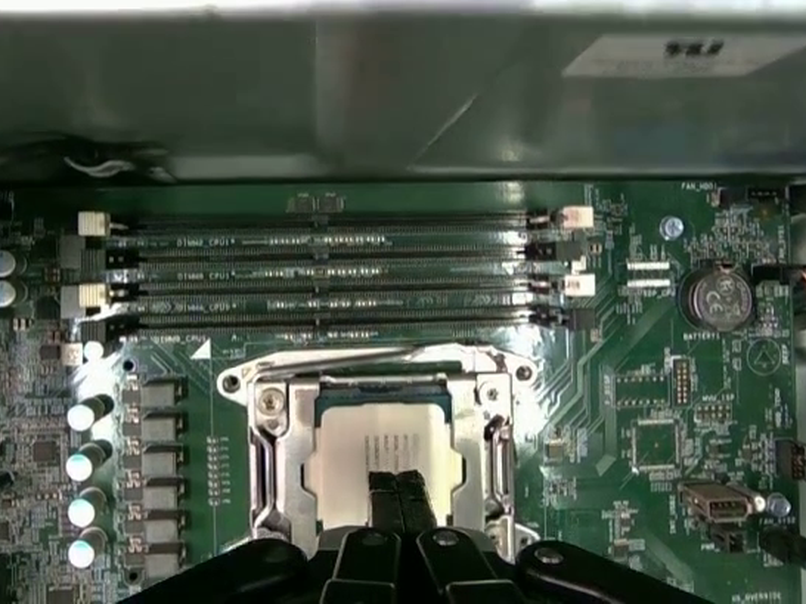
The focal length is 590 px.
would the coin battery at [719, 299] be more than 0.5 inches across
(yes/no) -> Yes
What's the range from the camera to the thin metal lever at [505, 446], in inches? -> Maybe 7.3 inches.
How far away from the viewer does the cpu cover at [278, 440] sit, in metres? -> I'd say 0.181 metres.
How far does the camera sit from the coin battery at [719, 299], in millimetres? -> 190 millimetres, roughly.
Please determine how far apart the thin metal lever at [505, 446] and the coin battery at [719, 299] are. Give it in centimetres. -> It comes to 8.6 centimetres.
